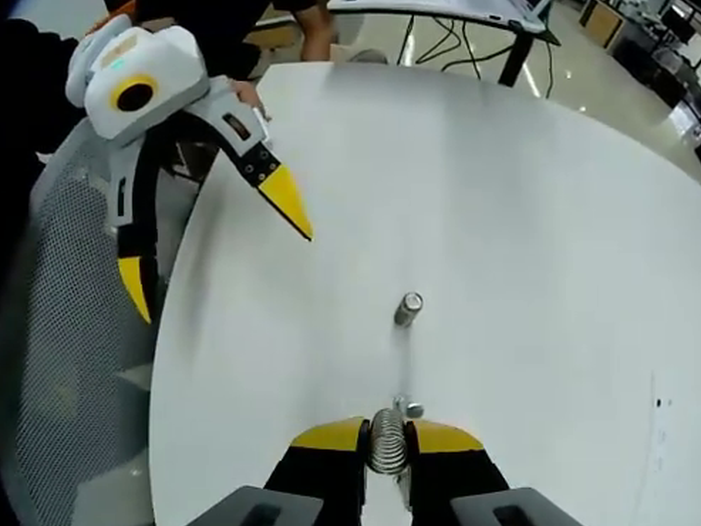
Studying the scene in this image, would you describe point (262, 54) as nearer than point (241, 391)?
No

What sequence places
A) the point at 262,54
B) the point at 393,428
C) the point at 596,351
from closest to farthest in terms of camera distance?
the point at 393,428 → the point at 596,351 → the point at 262,54

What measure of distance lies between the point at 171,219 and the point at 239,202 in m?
0.084

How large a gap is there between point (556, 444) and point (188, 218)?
0.456 m

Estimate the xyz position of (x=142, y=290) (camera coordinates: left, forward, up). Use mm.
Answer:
(142, 170, -15)

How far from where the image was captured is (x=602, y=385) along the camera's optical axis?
0.212 metres

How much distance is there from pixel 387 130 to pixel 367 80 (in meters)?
0.121

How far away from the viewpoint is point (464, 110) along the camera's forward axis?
35.9cm

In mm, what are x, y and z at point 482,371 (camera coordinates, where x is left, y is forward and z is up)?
(-114, 230, -93)

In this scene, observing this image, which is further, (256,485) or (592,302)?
(592,302)

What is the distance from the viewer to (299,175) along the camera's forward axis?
317 millimetres

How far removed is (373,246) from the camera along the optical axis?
0.280m

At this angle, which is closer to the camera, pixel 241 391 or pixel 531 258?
pixel 241 391

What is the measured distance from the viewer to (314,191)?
1.010 ft

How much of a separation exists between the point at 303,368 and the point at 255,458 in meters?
0.093

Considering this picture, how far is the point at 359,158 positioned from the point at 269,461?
0.315m

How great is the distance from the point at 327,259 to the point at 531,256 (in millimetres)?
206

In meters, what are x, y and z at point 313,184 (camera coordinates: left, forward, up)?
(0.040, 0.312, 0.084)

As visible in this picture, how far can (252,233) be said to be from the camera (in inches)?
11.48

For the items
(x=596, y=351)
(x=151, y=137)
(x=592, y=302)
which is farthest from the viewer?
(x=592, y=302)

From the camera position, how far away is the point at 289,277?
0.271 meters

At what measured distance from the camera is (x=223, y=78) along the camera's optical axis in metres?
0.167

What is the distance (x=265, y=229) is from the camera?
293mm
